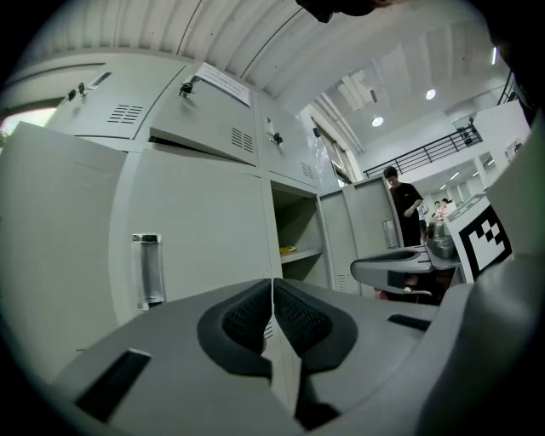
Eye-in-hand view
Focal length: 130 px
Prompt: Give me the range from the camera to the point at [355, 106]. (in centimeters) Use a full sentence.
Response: In this image, the depth of the point at [355, 106] is roughly 357.2 cm.

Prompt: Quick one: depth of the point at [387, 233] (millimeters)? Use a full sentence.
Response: The point at [387, 233] appears at a camera distance of 341 mm.

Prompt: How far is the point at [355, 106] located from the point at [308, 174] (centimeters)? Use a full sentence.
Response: The direct distance between the point at [355, 106] and the point at [308, 174] works out to 592.5 cm.

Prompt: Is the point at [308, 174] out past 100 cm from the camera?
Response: no

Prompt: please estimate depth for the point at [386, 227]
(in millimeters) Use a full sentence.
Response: The z-distance from the camera to the point at [386, 227] is 345 mm.

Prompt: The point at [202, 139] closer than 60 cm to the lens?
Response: yes

